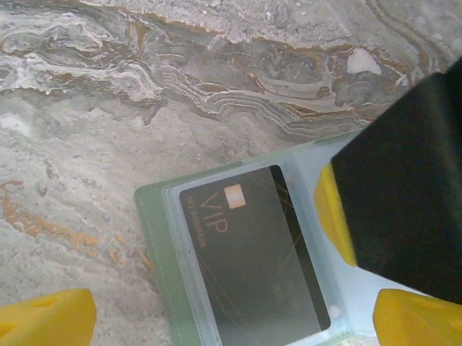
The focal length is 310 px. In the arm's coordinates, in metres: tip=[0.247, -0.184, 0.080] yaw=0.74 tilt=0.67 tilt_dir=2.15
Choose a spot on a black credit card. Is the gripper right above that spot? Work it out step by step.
Black credit card: at (267, 302)
Spot straight below the gripper: (219, 288)
Offset right in the picture ≈ 0.024 m
Offset up in the picture ≈ -0.007 m
Picture right, in the arm's axes = (cos(yaw), sin(yaw)) = (cos(0.74), sin(0.74)) = (0.738, 0.674)
Picture up, in the arm's axes = (-sin(yaw), cos(yaw)) = (-0.674, 0.738)
Move = offset right · picture right + offset up · picture up = 0.024 · (0.738, 0.674) + (-0.007) · (-0.674, 0.738) = (0.022, 0.011) m
Target = tip + move = (0.247, -0.184) + (0.022, 0.011) = (0.269, -0.173) m
Distance to move = √(0.022² + 0.011²) = 0.025 m
Lined up (within 0.02 m)? 0.025 ≥ 0.02, so no
